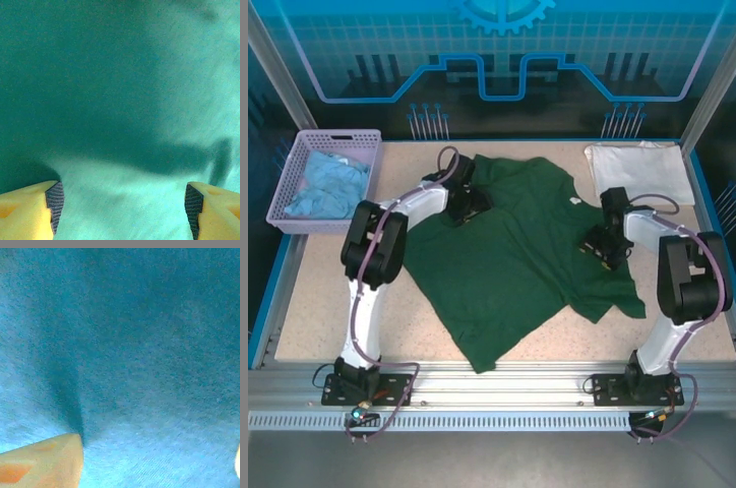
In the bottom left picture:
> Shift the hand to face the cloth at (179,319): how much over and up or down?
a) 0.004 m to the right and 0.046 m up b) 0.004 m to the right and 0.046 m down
a)
